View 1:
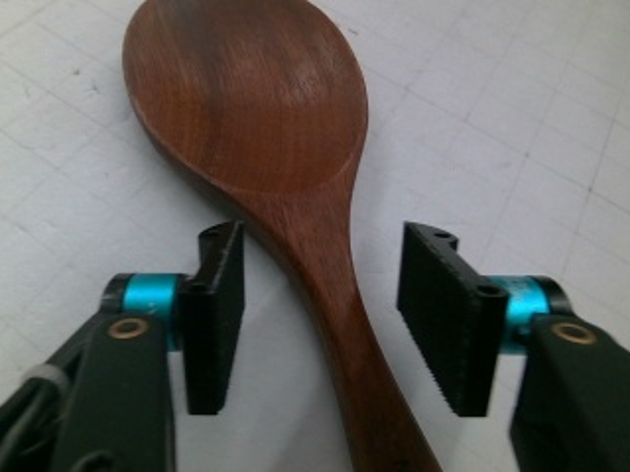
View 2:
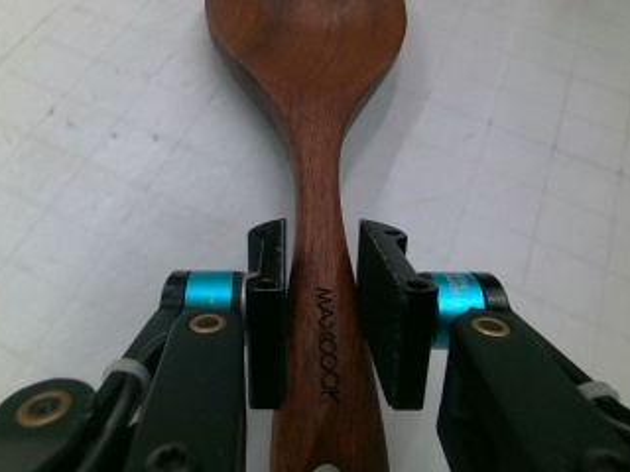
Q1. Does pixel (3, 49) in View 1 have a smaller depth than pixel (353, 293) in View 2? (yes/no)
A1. No

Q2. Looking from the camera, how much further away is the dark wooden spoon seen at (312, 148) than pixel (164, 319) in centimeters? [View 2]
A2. About 4.3 cm

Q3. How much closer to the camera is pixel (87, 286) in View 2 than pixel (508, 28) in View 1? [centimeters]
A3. 6.7 cm

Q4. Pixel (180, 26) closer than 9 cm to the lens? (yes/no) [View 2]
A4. No

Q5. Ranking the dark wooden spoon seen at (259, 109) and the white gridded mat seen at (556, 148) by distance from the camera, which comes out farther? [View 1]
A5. The white gridded mat

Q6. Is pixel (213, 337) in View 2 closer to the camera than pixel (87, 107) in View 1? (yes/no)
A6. Yes

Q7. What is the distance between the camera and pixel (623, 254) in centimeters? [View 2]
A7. About 14.5 cm

